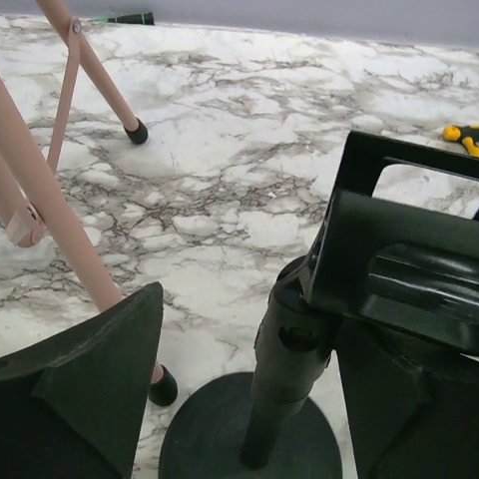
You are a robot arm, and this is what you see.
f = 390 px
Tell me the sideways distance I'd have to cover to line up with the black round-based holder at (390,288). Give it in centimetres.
3.8 centimetres right or so.
